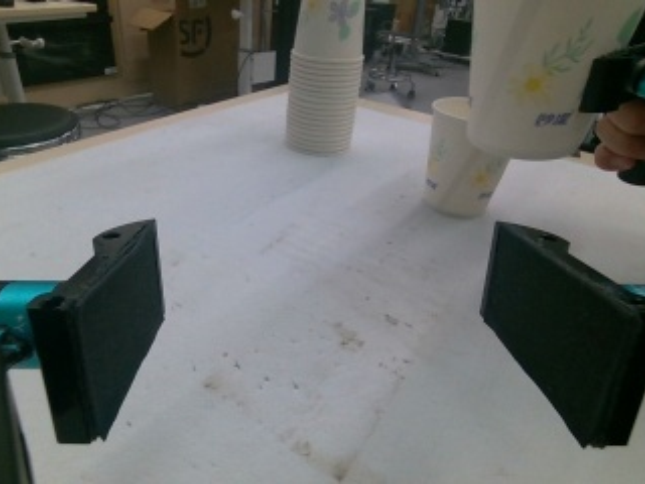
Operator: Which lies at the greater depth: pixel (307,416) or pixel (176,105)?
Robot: pixel (176,105)
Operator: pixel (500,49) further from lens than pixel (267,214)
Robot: no
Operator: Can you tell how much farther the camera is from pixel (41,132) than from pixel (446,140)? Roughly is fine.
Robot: roughly 64 cm
